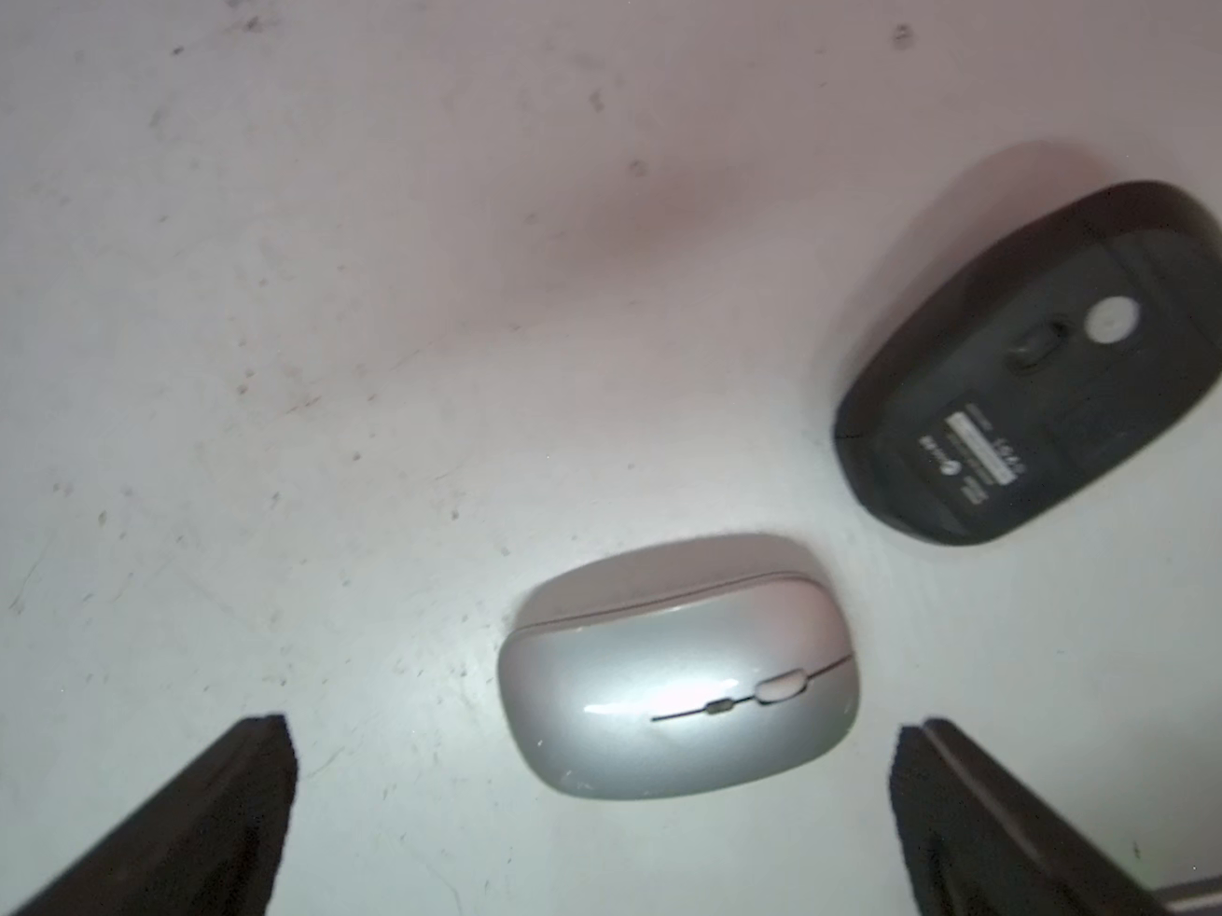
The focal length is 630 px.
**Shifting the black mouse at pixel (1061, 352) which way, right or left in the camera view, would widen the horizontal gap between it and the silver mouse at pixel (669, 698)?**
right

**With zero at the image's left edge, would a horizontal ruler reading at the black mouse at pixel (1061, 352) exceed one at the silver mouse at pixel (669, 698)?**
yes

